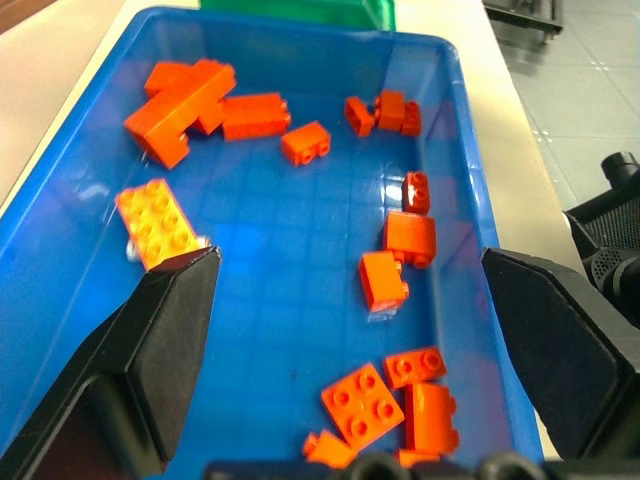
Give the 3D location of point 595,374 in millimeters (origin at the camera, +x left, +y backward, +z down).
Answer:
(-43, -61, 21)

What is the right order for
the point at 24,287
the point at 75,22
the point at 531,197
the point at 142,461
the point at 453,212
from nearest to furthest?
the point at 142,461 → the point at 24,287 → the point at 453,212 → the point at 531,197 → the point at 75,22

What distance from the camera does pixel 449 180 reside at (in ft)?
0.76

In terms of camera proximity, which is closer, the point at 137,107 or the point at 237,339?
the point at 237,339

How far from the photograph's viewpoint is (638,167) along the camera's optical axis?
0.58 metres

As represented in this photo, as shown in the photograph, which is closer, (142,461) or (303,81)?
(142,461)

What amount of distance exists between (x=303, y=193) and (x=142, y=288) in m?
0.19

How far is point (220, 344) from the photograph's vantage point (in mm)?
203

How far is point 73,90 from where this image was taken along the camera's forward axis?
0.30 meters

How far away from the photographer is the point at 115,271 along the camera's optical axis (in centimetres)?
22.1

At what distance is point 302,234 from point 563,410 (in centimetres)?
18.7

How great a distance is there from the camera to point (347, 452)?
0.17 m

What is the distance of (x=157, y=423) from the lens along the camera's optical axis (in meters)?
0.07

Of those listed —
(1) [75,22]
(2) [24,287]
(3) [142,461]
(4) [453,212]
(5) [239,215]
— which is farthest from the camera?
(1) [75,22]

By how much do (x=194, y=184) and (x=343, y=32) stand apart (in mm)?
152

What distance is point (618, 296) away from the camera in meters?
0.34

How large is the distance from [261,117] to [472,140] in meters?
0.14

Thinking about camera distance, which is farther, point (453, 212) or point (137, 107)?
point (137, 107)

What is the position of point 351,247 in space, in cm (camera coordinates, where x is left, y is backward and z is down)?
(-1.9, -24.2, 0.3)

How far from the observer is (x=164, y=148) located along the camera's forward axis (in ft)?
0.81

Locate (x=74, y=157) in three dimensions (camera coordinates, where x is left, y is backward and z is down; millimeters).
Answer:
(129, -206, -45)

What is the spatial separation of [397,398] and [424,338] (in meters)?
0.04

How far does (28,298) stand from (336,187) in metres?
0.18
